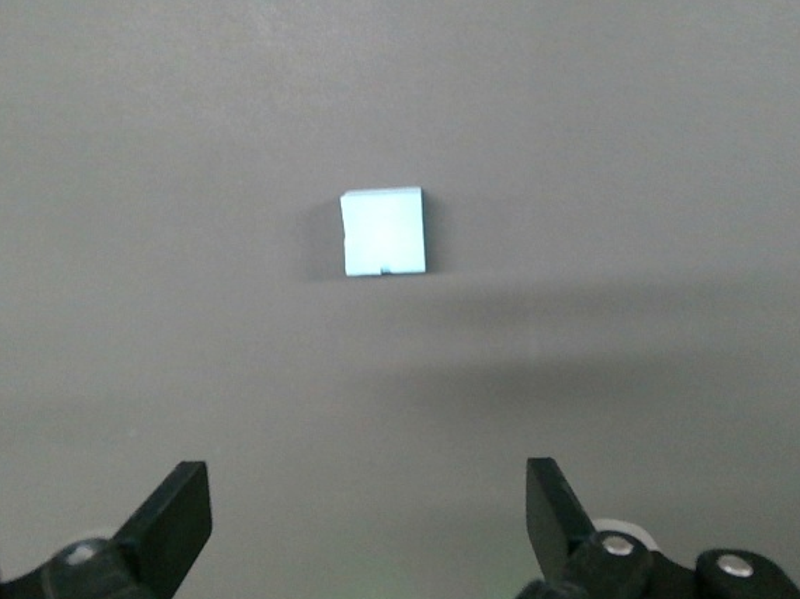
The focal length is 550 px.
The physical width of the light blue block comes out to 2 inches.
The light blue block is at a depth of 16 inches.
